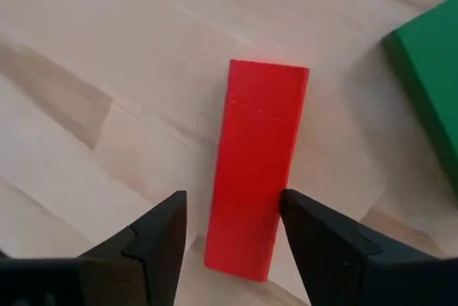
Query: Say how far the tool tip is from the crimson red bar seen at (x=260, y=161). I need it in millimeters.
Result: 17mm
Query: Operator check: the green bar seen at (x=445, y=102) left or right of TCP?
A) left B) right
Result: B
